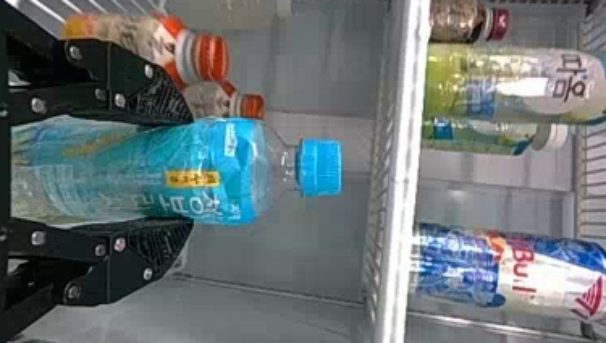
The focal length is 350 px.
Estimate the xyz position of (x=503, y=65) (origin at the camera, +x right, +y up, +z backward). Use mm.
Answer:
(142, 75, -246)

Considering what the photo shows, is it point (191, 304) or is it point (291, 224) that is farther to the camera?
point (291, 224)

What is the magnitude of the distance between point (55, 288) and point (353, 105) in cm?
49.9

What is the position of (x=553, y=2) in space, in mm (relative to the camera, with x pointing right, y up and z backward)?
(361, 244, -499)

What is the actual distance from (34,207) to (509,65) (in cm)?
31.3

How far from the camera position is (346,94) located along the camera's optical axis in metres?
0.56

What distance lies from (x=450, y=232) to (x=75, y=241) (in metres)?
0.21

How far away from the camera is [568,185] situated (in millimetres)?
484

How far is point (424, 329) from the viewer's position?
16.30 inches

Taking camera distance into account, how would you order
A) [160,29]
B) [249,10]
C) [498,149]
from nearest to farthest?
[160,29]
[498,149]
[249,10]

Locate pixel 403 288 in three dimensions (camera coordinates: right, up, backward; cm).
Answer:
(5.4, -6.3, -18.8)

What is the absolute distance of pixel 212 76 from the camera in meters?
0.29

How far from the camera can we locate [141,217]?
0.19 meters

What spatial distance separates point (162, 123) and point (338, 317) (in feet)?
1.11

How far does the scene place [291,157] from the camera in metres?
0.20

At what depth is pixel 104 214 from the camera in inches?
7.43

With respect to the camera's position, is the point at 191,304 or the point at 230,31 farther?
the point at 230,31

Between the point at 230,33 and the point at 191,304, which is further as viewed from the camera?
the point at 230,33

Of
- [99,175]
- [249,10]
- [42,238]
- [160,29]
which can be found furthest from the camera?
[249,10]

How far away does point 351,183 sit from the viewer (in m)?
0.54

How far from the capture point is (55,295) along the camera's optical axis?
10.7 centimetres

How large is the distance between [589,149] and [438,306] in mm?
299

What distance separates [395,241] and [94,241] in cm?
14.0
